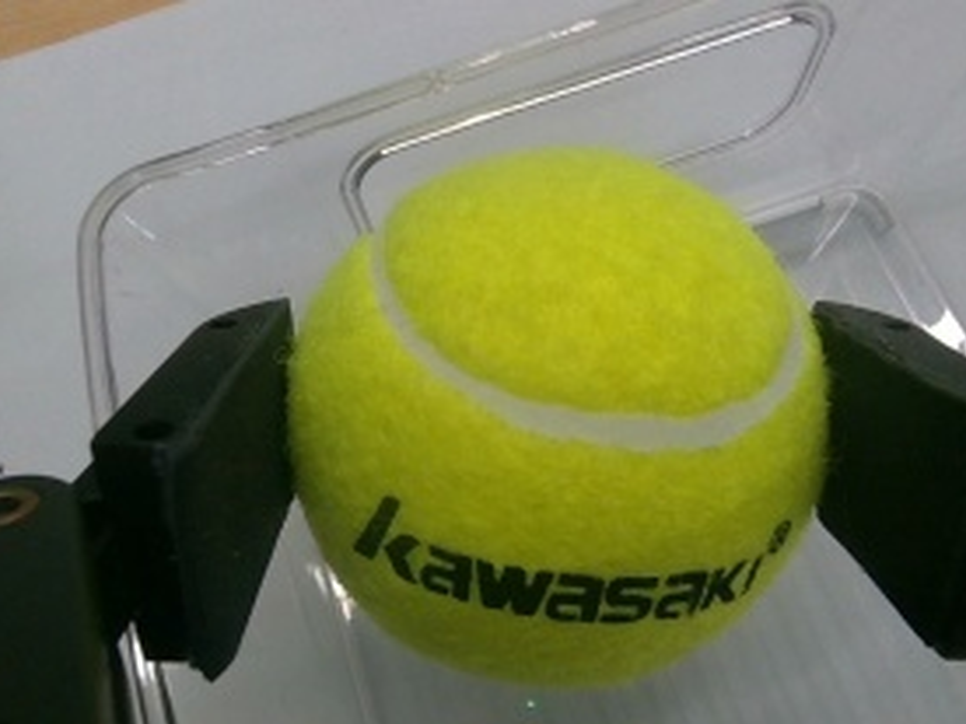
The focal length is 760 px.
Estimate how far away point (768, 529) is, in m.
0.089
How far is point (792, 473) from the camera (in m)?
0.090
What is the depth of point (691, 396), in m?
0.083
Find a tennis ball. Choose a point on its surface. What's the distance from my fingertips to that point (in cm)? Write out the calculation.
Where the fingertips would meet: pixel (534, 387), depth ≈ 10.8 cm
Tennis ball: pixel (558, 372), depth ≈ 8.1 cm
Ahead = object depth - fingertip depth = 8.1 - 10.8 = -2.7 cm
Right of the fingertips ≈ 0.1 cm
Down from the fingertips ≈ 0.0 cm
Total distance = sqrt(ahead^2 + right^2 + down^2) = sqrt((-2.7)^2 + 0.1^2 + 0.0^2) = 2.7 cm
